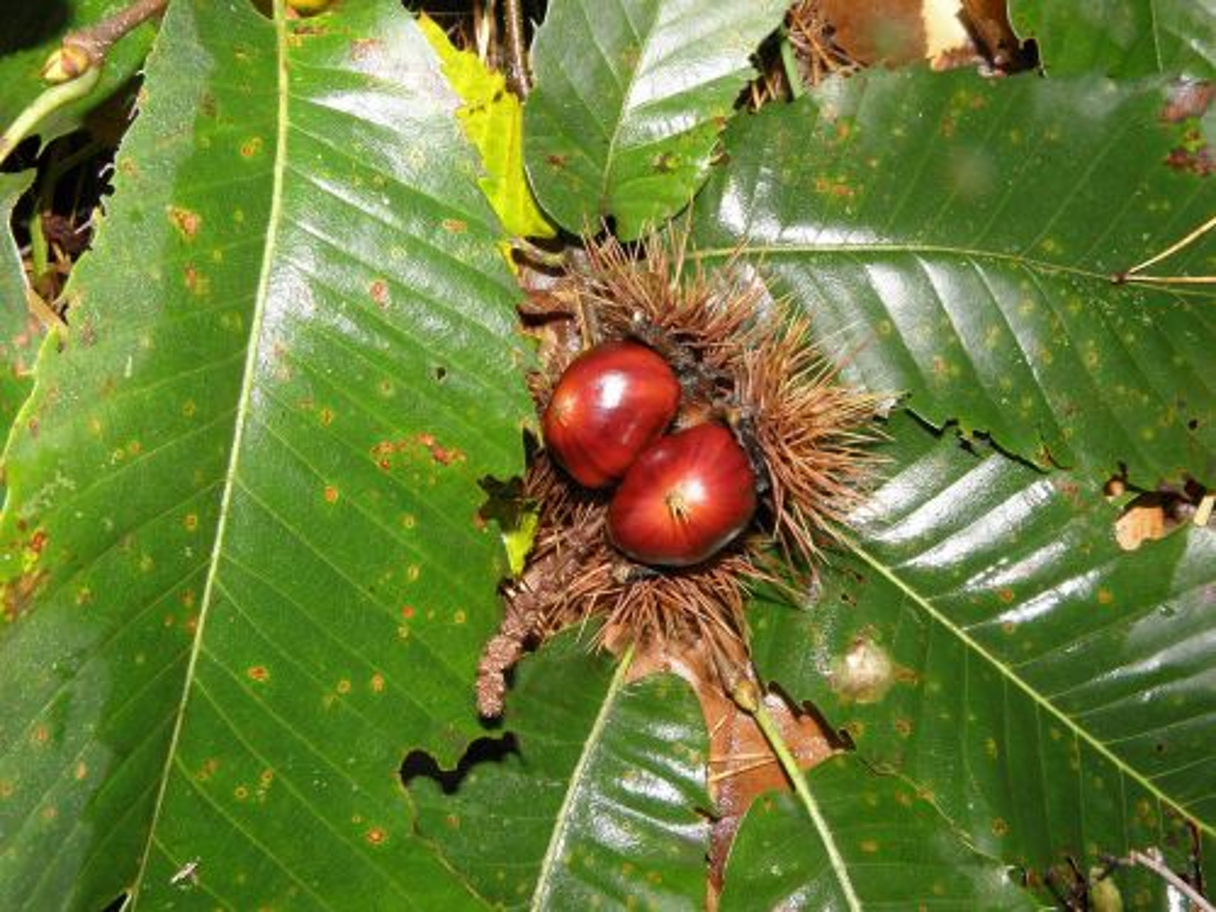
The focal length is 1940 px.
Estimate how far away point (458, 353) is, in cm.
28.7
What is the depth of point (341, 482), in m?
0.282
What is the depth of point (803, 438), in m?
0.307
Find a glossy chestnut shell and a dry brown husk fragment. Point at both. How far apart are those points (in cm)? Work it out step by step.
Glossy chestnut shell: at (609, 409), depth ≈ 29.9 cm
Dry brown husk fragment: at (721, 385), depth ≈ 31.7 cm
Difference in the image plane ≈ 1.9 cm
Depth difference = 31.7 − 29.9 = 1.8 cm
Distance = √(difference in the image plane² + depth difference²) = √(1.9² + 1.8²) = 2.6 cm
